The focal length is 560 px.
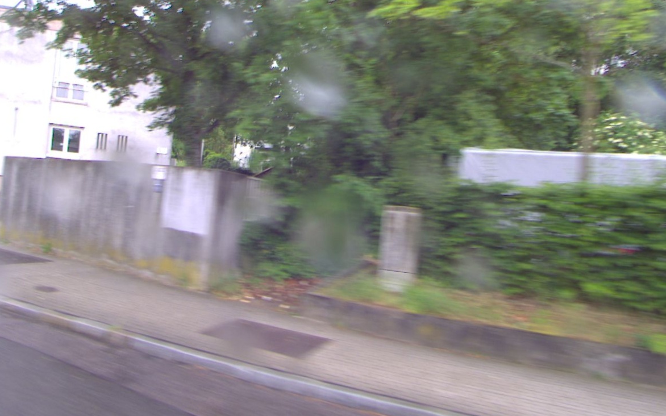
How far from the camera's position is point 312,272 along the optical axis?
8.95m

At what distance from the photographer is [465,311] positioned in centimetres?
685

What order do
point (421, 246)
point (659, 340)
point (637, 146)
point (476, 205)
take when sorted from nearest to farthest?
1. point (659, 340)
2. point (476, 205)
3. point (421, 246)
4. point (637, 146)

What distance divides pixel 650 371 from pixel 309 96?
22.9 feet

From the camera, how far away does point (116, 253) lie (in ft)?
30.6

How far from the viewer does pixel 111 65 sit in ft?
47.2

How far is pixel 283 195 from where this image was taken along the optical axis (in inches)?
378

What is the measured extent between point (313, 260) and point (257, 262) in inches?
44.9

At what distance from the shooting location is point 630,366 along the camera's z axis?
6.21 meters

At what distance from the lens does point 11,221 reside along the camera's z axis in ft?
35.9

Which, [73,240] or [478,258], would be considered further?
[73,240]

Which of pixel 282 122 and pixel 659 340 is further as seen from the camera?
pixel 282 122

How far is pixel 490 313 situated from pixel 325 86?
471 centimetres

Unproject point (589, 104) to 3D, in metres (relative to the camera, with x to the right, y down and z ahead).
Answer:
(3.33, -1.30, 7.71)

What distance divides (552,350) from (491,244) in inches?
66.1

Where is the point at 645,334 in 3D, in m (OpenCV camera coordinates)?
(3.47, 1.36, 6.67)

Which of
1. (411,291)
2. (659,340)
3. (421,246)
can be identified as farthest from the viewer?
(421,246)

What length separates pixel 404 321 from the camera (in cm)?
676

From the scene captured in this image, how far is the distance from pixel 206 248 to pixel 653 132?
23.0m

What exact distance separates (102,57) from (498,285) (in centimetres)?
1357

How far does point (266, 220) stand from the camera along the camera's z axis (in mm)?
10083

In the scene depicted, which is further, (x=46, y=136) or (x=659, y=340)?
(x=46, y=136)

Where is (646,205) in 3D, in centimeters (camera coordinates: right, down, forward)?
(366, -3, 701)
